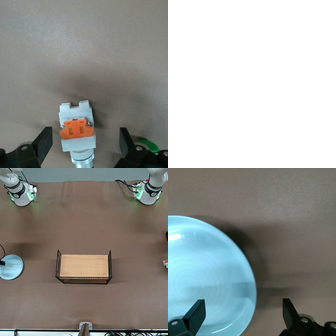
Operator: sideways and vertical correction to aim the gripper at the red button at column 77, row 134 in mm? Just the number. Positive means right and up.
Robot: (-8, 10)
